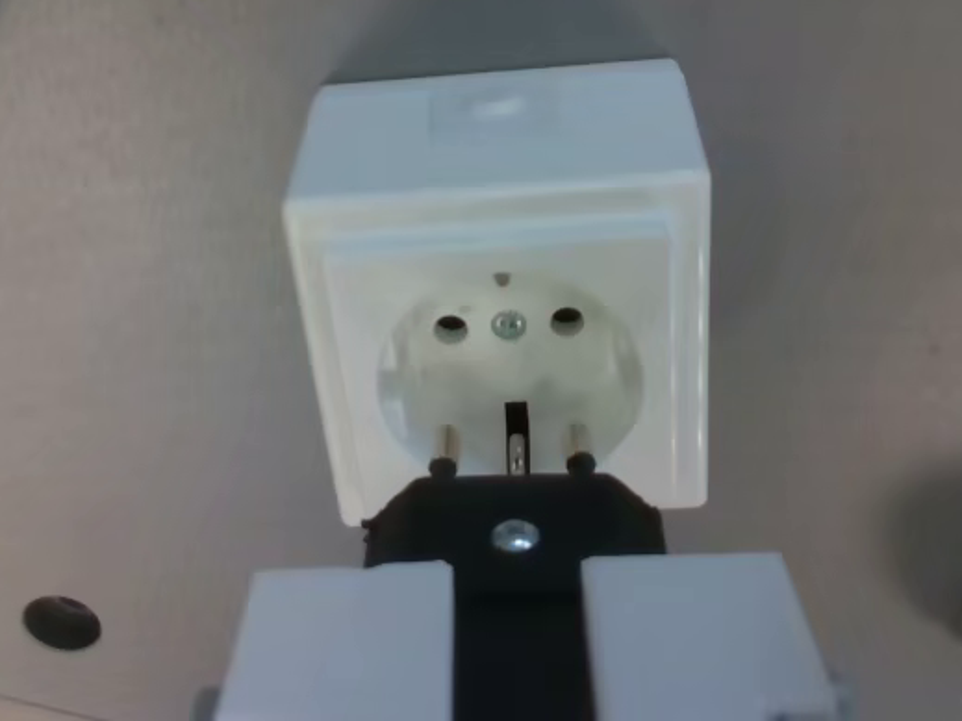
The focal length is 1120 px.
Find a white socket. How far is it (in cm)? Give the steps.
Location: (508, 197)
Edge pixels: (301, 303), (707, 282)
Size in pixels = sqrt((707 - 301)^2 + (303 - 282)^2) = 407 px
Actual size: about 5.9 cm
Depth = focal length * actual size / size in pixels = 1120 * 5.9 / 407 = 16.2 cm
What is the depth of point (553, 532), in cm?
11.8
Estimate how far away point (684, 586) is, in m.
0.107
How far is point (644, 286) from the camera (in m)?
0.161
